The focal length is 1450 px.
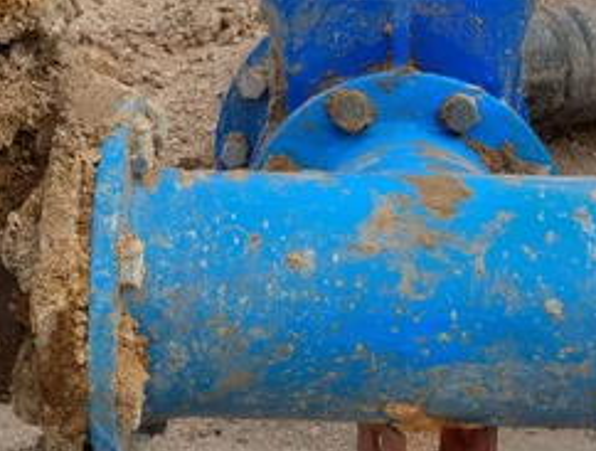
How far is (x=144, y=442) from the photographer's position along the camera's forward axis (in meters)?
1.19

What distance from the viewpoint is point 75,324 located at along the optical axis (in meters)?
1.05

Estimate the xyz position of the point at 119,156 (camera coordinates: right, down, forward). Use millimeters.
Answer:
(-136, -53, 1101)

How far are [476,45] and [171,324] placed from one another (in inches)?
32.3

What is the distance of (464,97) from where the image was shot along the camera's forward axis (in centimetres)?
161

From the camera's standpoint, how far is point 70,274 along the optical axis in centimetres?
106

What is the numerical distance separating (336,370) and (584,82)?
104 inches

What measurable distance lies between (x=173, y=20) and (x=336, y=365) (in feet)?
10.1

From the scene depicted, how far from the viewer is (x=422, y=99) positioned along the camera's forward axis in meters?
1.66

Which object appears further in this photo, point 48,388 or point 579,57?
point 579,57

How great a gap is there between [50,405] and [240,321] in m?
0.15

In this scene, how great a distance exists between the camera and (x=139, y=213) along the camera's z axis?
1109 millimetres

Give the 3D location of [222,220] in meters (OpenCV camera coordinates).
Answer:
(-0.06, 0.00, 1.11)

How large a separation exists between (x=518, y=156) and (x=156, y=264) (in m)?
0.66

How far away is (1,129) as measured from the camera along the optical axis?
1.17 meters

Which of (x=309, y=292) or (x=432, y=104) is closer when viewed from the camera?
(x=309, y=292)

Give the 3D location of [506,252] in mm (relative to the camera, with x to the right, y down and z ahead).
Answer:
(158, 20, 1116)

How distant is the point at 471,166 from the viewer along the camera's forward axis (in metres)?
1.49

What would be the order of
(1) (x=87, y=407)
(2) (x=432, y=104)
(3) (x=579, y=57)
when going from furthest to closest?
1. (3) (x=579, y=57)
2. (2) (x=432, y=104)
3. (1) (x=87, y=407)

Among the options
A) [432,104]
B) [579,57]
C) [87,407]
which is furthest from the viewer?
[579,57]

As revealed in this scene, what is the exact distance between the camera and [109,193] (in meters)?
1.08

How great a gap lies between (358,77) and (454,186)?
0.59 metres
